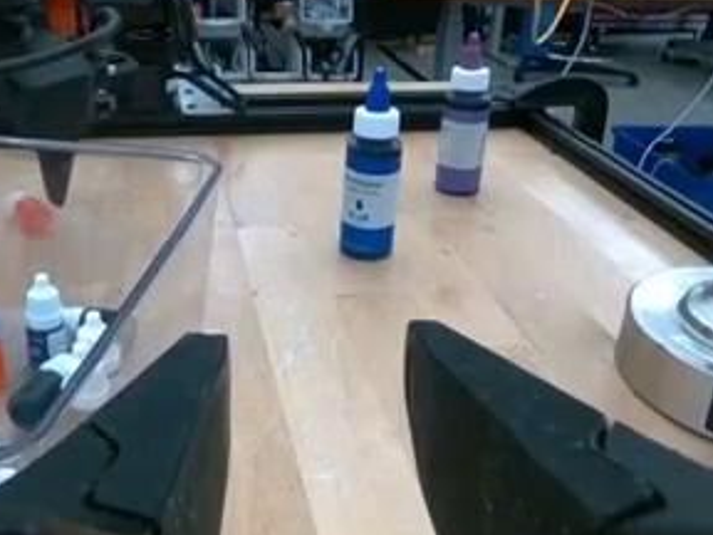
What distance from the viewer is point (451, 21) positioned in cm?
238.9

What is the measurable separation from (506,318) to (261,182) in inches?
9.23

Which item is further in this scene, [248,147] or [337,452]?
[248,147]

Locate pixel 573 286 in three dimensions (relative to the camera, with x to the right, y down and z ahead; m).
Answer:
(0.123, 0.010, 0.487)

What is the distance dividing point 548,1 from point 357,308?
1.963 m

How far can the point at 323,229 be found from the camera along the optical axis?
534mm

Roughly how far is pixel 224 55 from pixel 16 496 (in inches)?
87.45

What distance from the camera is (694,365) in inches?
14.35

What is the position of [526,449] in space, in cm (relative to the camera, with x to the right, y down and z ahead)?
(1.5, 1.6, 7.4)

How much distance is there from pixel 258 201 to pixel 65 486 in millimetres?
511

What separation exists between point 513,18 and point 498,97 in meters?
3.383

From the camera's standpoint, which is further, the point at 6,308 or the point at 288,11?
the point at 288,11

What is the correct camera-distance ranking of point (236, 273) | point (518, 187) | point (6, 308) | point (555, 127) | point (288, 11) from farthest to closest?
point (288, 11) → point (555, 127) → point (518, 187) → point (236, 273) → point (6, 308)

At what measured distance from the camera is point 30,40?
1.319ft

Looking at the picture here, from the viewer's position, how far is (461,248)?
0.521 m

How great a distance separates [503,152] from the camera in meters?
0.696

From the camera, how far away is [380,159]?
465 mm

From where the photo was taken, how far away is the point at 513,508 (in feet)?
0.256

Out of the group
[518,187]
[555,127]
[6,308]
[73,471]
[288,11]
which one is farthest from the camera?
[288,11]

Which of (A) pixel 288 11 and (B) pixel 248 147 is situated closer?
(B) pixel 248 147

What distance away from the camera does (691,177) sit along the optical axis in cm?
250.0

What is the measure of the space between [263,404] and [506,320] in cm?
15.2

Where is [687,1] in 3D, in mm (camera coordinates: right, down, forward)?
(918, -752, 2342)
